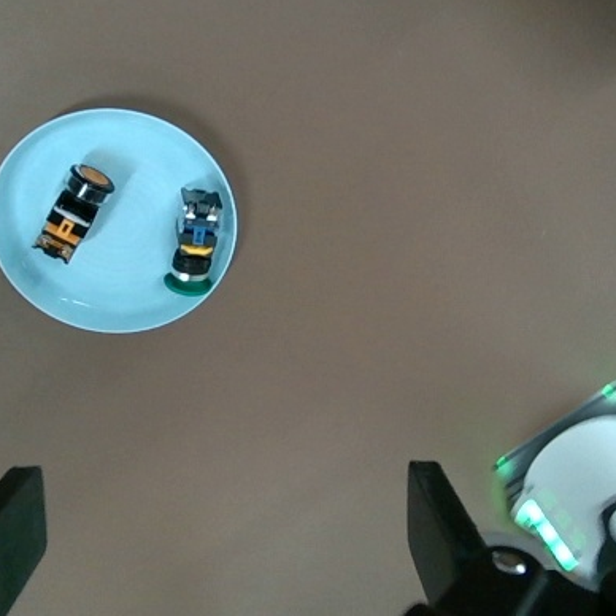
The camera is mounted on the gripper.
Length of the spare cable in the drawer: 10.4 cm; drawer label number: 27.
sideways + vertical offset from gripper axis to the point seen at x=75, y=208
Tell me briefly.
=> It needs 128 mm left and 61 mm up.
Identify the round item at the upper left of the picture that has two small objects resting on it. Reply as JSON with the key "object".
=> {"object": "light blue plate"}
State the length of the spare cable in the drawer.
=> 10.4 cm
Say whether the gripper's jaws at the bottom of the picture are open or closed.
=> Open, with a wide gap
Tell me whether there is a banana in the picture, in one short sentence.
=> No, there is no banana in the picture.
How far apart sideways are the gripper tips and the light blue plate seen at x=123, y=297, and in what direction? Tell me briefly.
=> From here, 111 mm left.
